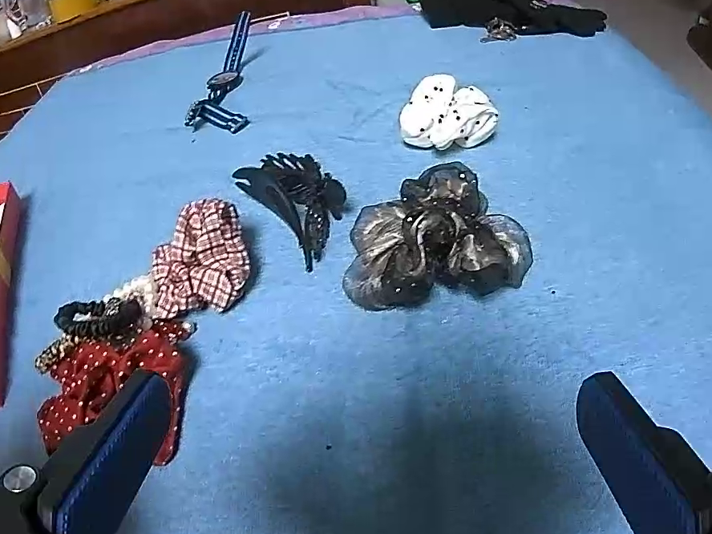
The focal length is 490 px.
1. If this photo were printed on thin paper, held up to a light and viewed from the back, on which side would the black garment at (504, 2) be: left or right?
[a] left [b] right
a
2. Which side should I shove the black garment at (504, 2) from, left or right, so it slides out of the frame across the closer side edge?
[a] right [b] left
b
